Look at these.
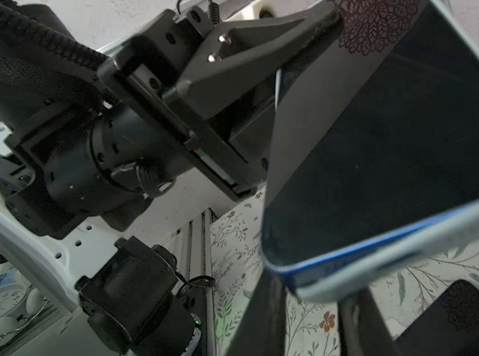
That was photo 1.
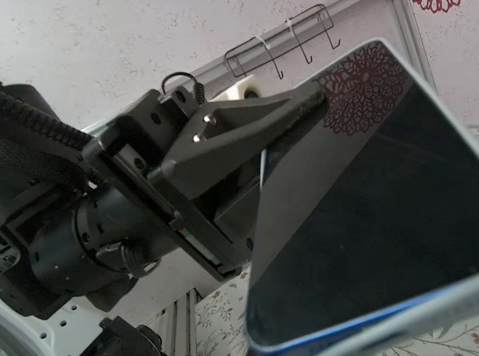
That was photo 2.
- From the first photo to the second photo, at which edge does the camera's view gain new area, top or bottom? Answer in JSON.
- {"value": "top"}
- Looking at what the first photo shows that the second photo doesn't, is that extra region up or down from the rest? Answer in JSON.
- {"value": "down"}
